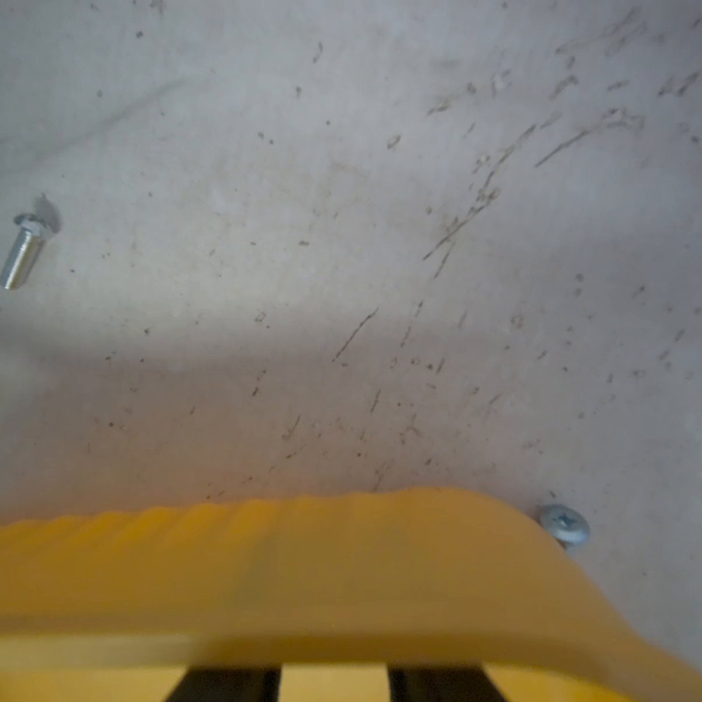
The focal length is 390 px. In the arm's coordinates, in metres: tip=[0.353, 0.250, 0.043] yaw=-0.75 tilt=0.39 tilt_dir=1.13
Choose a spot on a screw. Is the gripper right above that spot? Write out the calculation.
Screw: at (560, 520)
Where the gripper would land: (343, 510)
Error right in the image ≈ 0.063 m
Error up in the image ≈ 0.001 m
Image right, in the arm's axes = (cos(yaw), sin(yaw)) = (cos(-0.75), sin(-0.75)) = (0.732, -0.682)
Image up, in the arm's axes = (-sin(yaw), cos(yaw)) = (0.682, 0.732)
Move = error right × image right + error up × image up = 0.063 × (0.732, -0.682) + 0.001 × (0.682, 0.732) = (0.047, -0.042) m
Goal = tip + move = (0.353, 0.250) + (0.047, -0.042) = (0.400, 0.208) m
Distance to move = √(0.047² + (-0.042)²) = 0.063 m
Lined up (within 0.02 m)? 0.063 ≥ 0.02, so no
